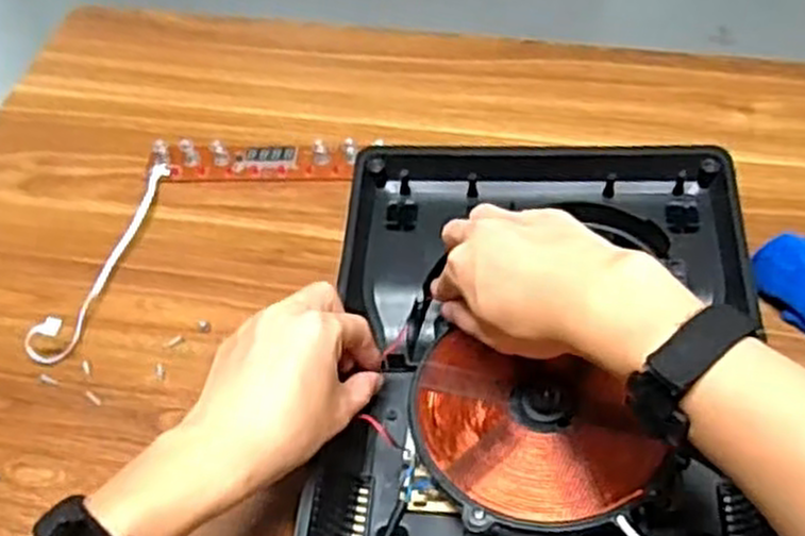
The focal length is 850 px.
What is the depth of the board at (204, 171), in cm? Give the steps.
Opposite edges: (24, 351), (356, 141)
Real span ≈ 30.6 cm
Apparent span = √((356 - 24)² + (351 - 141)²) = 393 px
Distance from the camera = focal length × real span / apparent span = 850 × 30.6 / 393 = 66.2 cm
